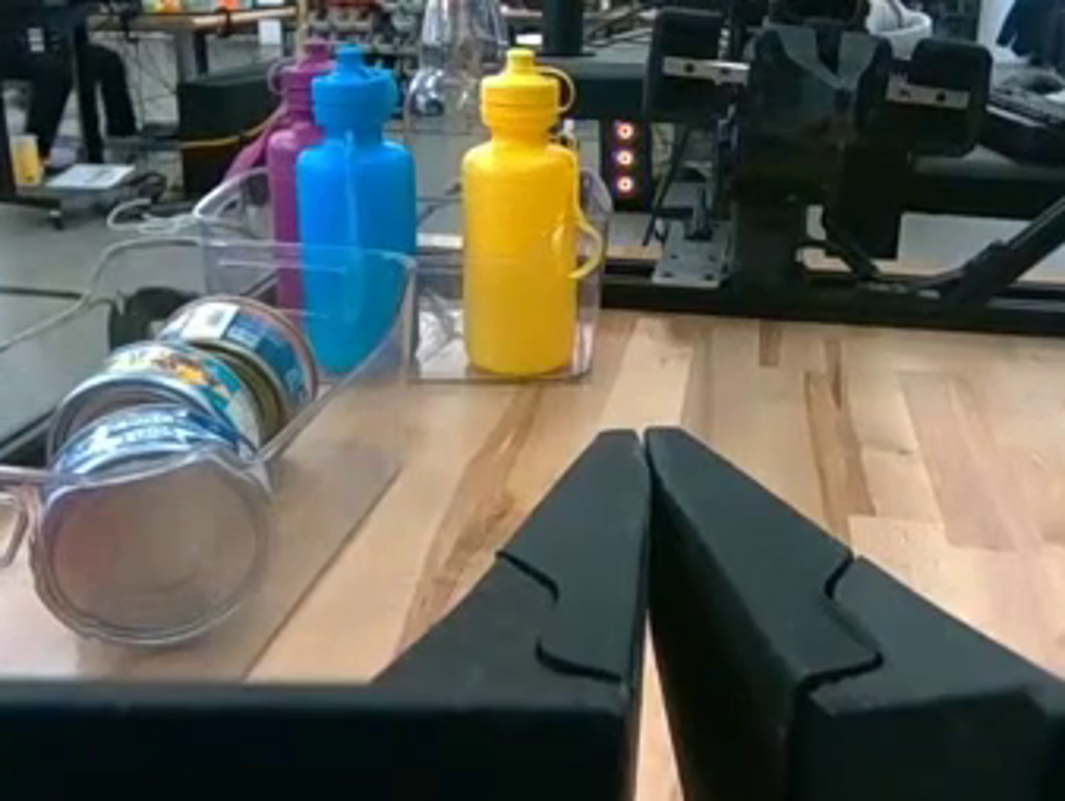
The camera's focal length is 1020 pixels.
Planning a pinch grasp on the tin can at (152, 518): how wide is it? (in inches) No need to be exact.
That'd be about 3 inches.
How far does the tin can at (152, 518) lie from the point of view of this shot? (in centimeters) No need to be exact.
The depth is 36 centimeters.
